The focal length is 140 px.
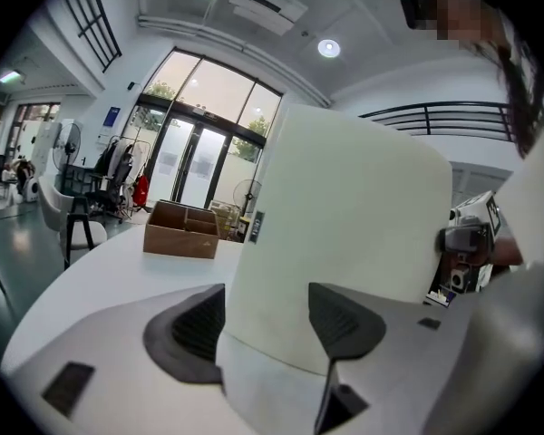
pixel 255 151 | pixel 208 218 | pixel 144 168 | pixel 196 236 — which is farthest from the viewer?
pixel 255 151

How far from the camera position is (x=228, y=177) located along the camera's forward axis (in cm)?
330.9

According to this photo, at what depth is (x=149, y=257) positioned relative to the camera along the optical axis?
0.805 feet

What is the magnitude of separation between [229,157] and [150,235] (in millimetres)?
3458

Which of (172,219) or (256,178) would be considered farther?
(256,178)

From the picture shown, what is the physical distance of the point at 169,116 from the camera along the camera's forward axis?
2.242m

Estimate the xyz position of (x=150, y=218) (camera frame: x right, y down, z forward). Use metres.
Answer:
(-0.302, 0.004, 0.270)

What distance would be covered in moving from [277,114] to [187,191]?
10.566 ft

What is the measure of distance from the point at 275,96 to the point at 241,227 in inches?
160.13

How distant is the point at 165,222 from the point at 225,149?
3.358 m

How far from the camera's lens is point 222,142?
3.047m

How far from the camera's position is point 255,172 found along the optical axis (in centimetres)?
360.4

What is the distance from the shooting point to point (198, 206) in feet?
10.081

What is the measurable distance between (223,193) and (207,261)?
324.5 centimetres

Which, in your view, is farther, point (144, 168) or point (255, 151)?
point (255, 151)

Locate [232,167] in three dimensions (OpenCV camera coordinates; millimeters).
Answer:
(-1012, -1302, 3322)

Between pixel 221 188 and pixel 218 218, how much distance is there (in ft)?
3.413

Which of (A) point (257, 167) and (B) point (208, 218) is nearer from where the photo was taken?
(B) point (208, 218)

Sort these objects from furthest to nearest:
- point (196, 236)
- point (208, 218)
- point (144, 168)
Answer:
point (144, 168), point (208, 218), point (196, 236)

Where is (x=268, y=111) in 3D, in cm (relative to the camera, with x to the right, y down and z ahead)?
(-7.5, -309.4, 341.0)

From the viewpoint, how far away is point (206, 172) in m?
3.015

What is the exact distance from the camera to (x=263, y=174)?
11.350 feet

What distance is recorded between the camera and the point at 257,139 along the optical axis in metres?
3.402
